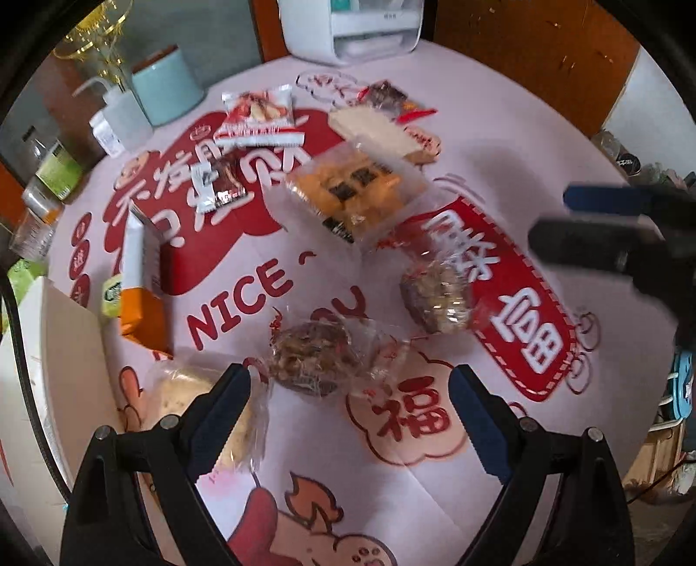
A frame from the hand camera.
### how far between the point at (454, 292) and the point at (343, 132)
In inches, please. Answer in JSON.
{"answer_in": 8.3}

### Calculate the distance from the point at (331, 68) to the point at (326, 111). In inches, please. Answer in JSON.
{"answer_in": 6.9}

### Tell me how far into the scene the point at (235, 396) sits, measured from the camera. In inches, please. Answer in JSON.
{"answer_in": 3.8}

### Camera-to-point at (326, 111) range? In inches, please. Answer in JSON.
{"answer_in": 11.2}

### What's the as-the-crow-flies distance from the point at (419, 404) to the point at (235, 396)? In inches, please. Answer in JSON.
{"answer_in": 4.7}

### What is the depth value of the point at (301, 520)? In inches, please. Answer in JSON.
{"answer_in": 5.3}

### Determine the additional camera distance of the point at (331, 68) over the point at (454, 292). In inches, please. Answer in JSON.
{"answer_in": 7.3}

